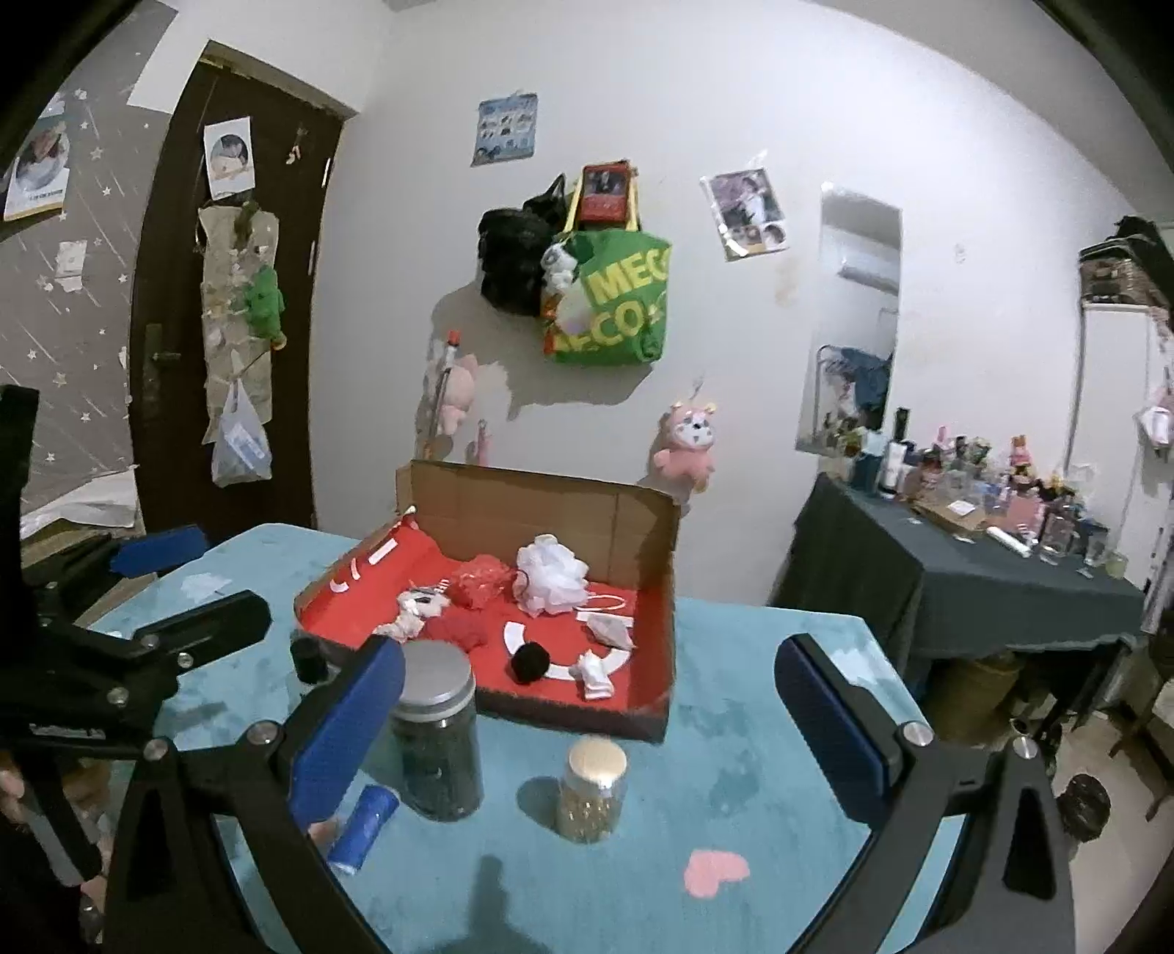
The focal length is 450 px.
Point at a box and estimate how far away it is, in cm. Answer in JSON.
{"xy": [654, 558], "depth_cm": 55.9}
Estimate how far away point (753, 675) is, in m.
0.433
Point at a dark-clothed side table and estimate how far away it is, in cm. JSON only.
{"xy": [954, 588], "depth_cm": 63.8}
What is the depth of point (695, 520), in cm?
139.0
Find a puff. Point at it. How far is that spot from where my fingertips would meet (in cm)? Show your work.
Where the fingertips would meet: pixel (592, 633), depth ≈ 12.9 cm
Puff: pixel (552, 574), depth ≈ 49.4 cm
Ahead = object depth - fingertip depth = 49.4 - 12.9 = 36.5 cm
Right of the fingertips ≈ -4.0 cm
Down from the fingertips ≈ 3.6 cm
Straight-line distance = sqrt(ahead^2 + right^2 + down^2) = sqrt(36.5^2 + (-4.0)^2 + 3.6^2) = 36.9 cm
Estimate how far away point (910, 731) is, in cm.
6.1
